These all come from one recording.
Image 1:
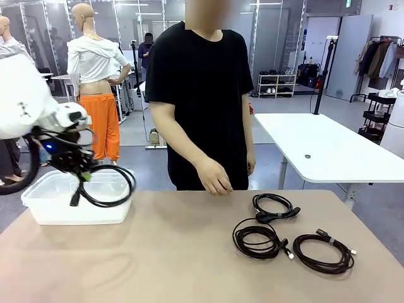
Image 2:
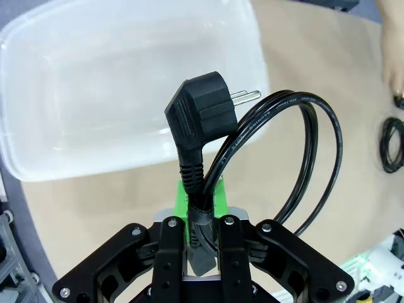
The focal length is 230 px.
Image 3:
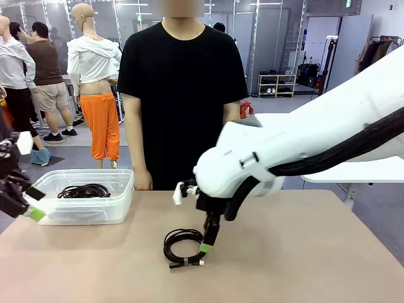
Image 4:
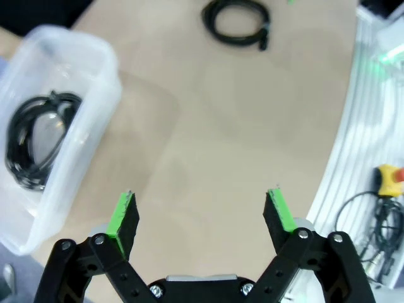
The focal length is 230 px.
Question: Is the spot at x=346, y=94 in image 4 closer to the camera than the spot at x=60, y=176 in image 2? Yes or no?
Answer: No.

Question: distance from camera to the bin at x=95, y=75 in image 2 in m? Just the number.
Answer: 0.308

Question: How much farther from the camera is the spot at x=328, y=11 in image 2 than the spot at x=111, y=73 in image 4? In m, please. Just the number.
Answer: 0.079

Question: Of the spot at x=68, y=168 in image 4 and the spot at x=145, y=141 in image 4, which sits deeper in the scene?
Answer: spot at x=145, y=141 in image 4

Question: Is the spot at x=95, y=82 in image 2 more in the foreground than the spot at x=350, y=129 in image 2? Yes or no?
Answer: Yes.

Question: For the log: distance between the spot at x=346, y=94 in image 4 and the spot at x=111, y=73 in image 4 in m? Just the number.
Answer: 0.426

